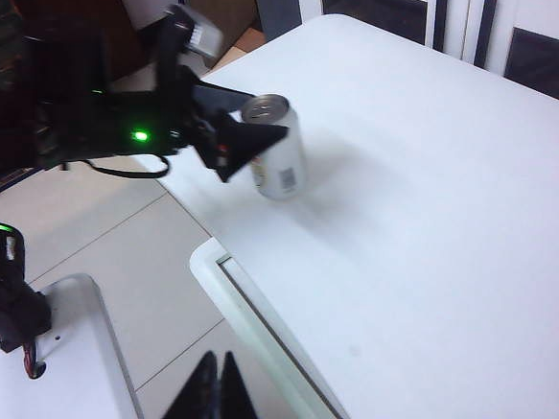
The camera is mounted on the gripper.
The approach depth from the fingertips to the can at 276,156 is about 35.2 cm.
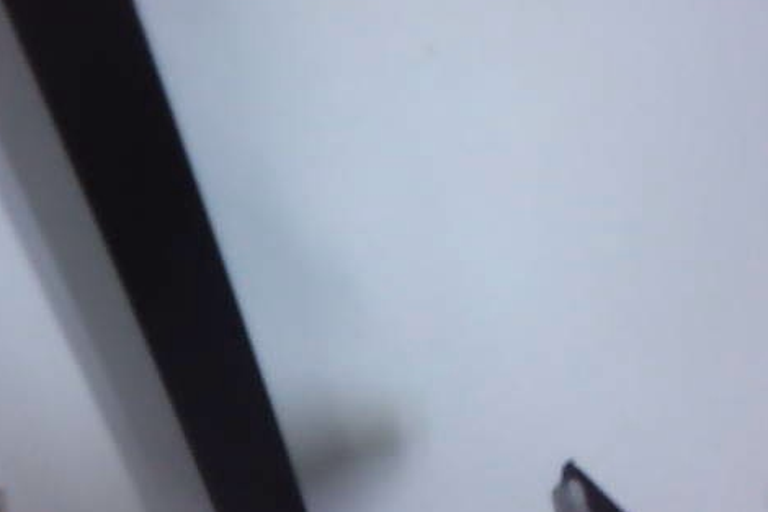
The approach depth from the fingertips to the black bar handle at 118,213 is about 2.4 cm.
